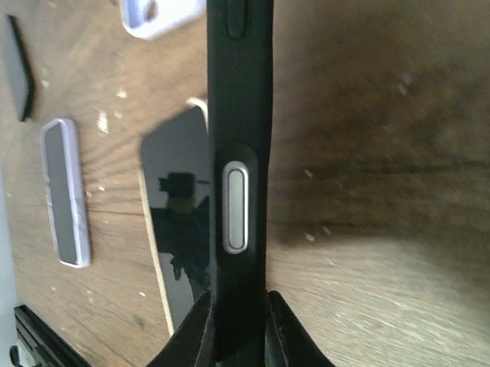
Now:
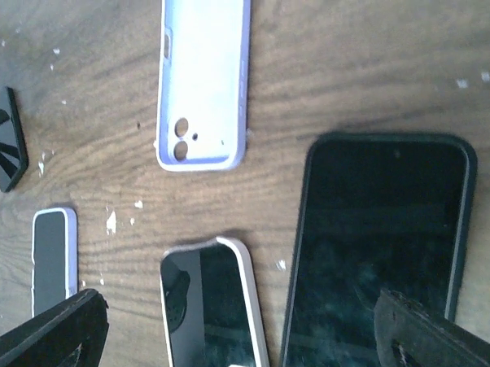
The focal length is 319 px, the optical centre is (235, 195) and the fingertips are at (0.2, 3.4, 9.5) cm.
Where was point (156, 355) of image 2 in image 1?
[150, 253]
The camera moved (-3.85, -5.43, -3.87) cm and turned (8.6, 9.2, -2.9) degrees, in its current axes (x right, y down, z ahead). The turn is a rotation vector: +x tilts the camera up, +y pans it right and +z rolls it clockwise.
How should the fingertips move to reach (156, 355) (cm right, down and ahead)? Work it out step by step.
In image 1: (150, 253)
Lens distortion: small
Corrected for the turn = (150, 253) rotated by (-8.6, -9.2, 2.9) degrees = (83, 303)
Disparity in x = 83 − 156 = -73 px
Pixels from centre = 83 − 235 = -152 px
Depth = (focal length × move right − pixels from centre × move ahead) / disparity = (319 × (-3.85) − (-152) × (-3.87)) / (-73) = (-1228.15 − 588.24) / (-73) = -1816.39 / (-73) = 24.9 cm
Right of the camera = (x − centre x) × depth / focal length = (156 − 235) × 24.9 / 319 = -6.2 cm
Down from the camera = (y − centre y) × depth / focal length = (355 − 195) × 24.9 / 319 = 12.5 cm
Offset = (right, down, depth) − fingertips = (-6.2, 12.5, 24.9) − (0.2, 3.4, 9.5) = (-6.4, 9.1, 15.4) cm
Between the fingers? no
